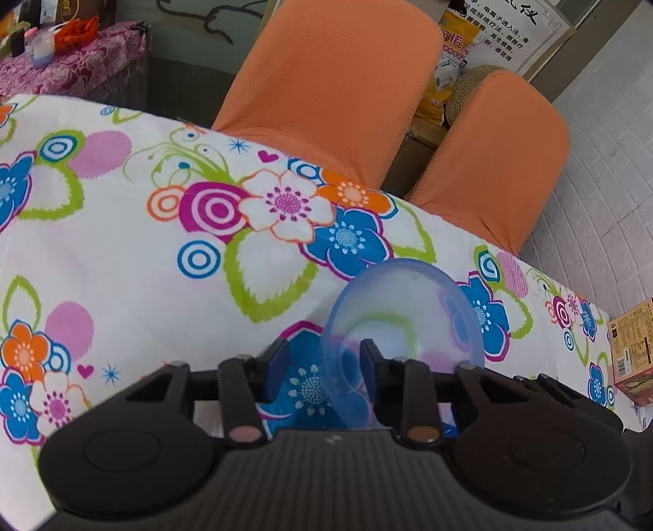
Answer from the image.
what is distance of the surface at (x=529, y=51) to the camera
Approximately 0.711 m.
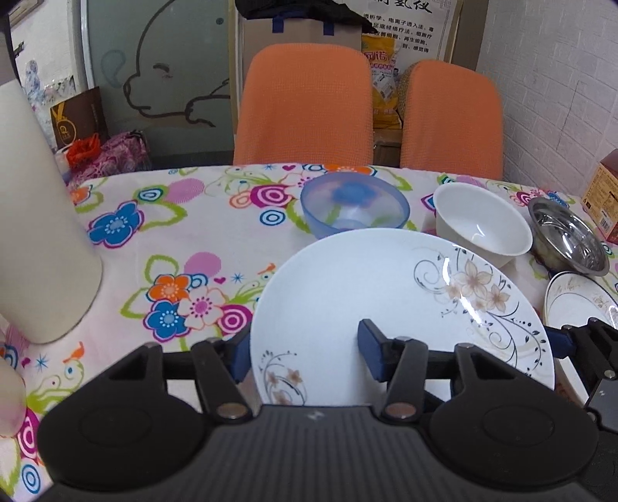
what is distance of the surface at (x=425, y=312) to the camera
Approximately 0.174 m.
